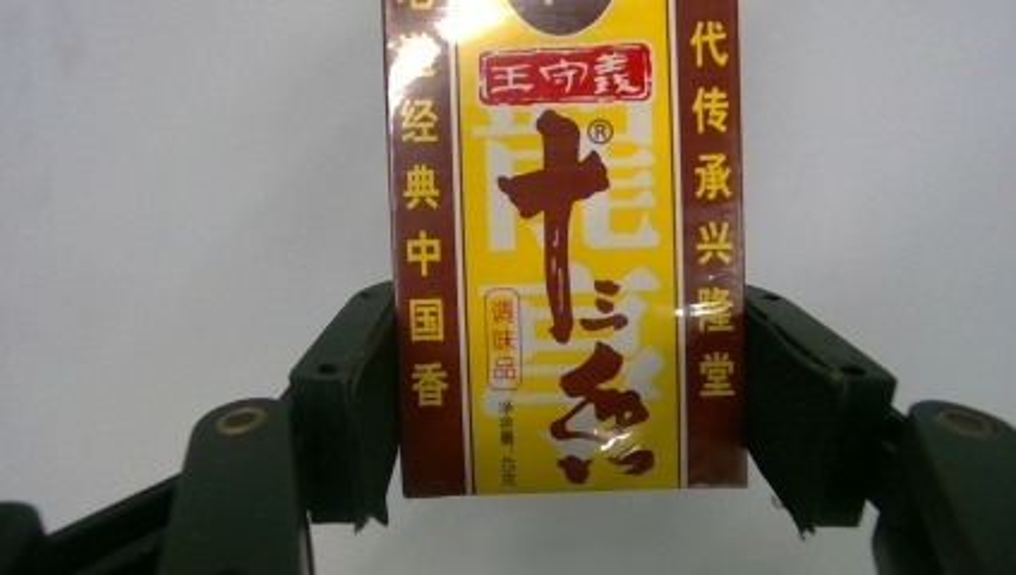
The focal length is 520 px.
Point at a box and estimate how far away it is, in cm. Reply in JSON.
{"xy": [566, 99], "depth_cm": 7.6}
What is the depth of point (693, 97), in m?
0.075
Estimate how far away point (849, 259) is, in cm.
14.5
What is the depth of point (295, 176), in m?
0.174
